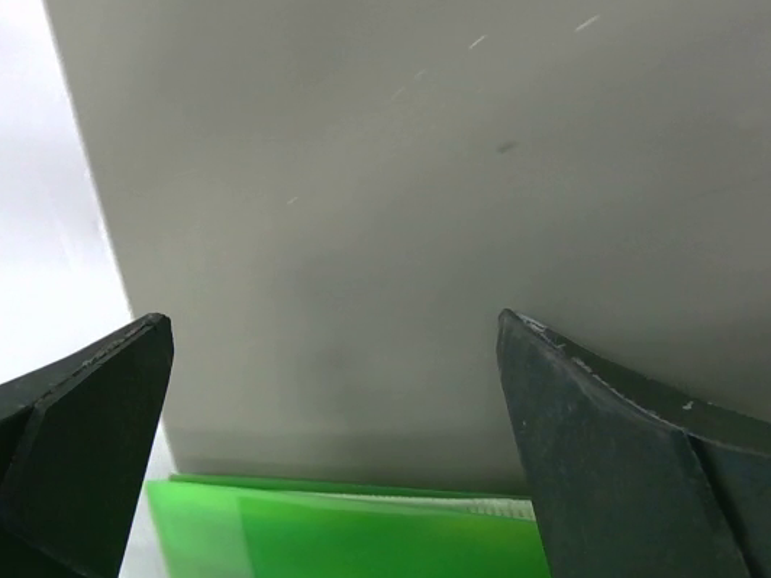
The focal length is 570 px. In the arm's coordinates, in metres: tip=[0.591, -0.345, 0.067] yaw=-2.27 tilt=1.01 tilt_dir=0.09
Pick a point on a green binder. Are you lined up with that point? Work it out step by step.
Green binder: pixel (242, 538)
Where the gripper would land, going straight down: (415, 303)
Error right in the image: about -0.066 m
Error up in the image: about -0.111 m
Image right, in the arm's axes = (cos(yaw), sin(yaw)) = (cos(-2.27), sin(-2.27)) = (-0.644, -0.765)
Image up, in the arm's axes = (-sin(yaw), cos(yaw)) = (0.765, -0.644)
Move = error right * image right + error up * image up = -0.066 * (-0.644, -0.765) + (-0.111) * (0.765, -0.644) = (-0.042, 0.122) m
New position = tip + move = (0.591, -0.345) + (-0.042, 0.122) = (0.549, -0.223) m
Length of the move = sqrt((-0.042)^2 + 0.122^2) = 0.129 m
Lined up (within 0.02 m)? 0.129 >= 0.02, so no
